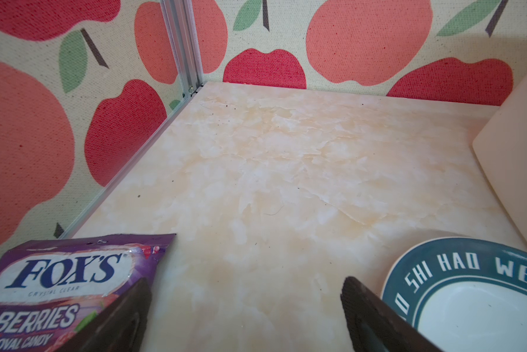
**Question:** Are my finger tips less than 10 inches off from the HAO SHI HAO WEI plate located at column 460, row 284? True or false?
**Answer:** True.

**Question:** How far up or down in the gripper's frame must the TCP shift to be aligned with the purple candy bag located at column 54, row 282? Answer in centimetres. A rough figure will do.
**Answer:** It's 4 centimetres down.

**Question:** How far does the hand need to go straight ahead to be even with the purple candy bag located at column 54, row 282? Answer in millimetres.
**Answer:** That'd be 33 millimetres.

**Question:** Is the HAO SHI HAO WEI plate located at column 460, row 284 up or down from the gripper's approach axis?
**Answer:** It's down in the gripper's frame.

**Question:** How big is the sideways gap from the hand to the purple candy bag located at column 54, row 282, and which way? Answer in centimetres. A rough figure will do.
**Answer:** 14 centimetres left, more or less.

